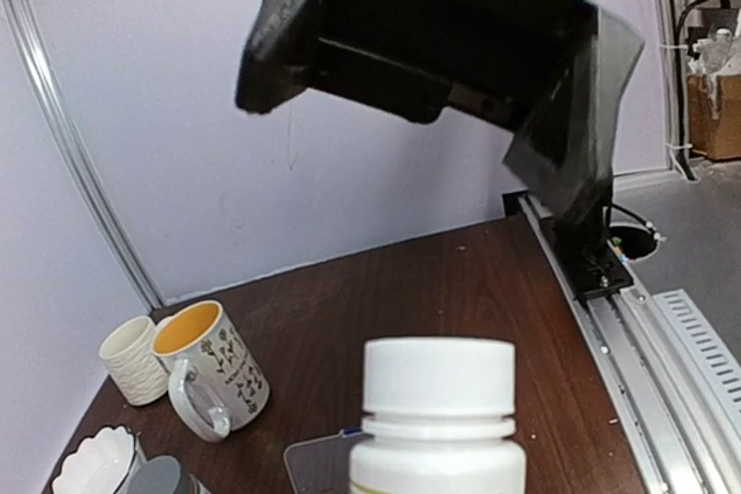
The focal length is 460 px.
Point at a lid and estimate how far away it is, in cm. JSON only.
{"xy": [436, 377], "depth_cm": 7.4}
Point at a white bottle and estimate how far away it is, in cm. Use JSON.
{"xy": [439, 476], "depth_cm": 6.9}
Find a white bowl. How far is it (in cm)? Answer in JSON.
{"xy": [78, 486], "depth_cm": 40.5}
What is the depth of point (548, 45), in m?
0.130
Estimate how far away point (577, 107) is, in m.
0.107
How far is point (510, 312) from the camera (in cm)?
50.3
